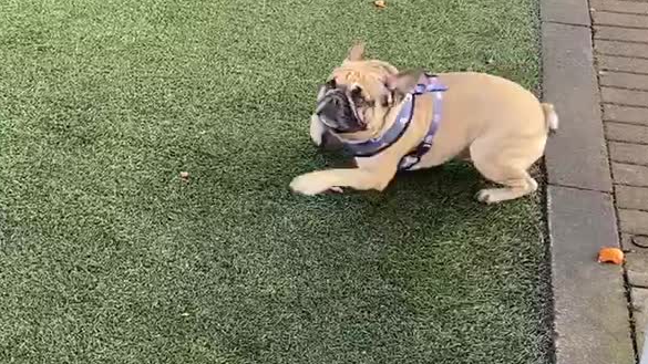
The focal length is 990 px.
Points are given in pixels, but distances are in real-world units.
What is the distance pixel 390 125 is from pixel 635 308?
2.77 feet

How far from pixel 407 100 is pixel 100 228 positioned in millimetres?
952

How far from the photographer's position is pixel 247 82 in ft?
11.6

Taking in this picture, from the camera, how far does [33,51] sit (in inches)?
143

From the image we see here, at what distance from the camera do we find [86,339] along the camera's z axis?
247 cm

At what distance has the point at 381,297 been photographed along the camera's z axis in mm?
2663

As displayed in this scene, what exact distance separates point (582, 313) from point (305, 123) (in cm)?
115

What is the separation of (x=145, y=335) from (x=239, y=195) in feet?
2.07

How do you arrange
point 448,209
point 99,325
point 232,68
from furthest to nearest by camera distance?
point 232,68 > point 448,209 > point 99,325

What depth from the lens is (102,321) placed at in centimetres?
252

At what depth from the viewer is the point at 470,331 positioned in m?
2.58

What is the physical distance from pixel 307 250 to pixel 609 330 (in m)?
0.84

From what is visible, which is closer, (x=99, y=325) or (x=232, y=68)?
(x=99, y=325)

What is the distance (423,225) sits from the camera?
9.59ft

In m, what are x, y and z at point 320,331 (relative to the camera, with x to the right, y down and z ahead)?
(-0.01, 0.38, 2.55)

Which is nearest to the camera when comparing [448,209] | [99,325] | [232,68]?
[99,325]

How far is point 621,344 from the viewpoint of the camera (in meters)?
2.57

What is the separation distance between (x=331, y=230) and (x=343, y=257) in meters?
0.12

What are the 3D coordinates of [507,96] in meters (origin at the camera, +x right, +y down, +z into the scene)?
(0.55, -0.25, 2.96)

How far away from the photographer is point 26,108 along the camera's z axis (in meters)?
3.31

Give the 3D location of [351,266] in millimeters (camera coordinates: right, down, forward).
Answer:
(77, 233, 2759)

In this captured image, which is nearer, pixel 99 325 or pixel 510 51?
pixel 99 325

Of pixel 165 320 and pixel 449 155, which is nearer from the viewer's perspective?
pixel 165 320
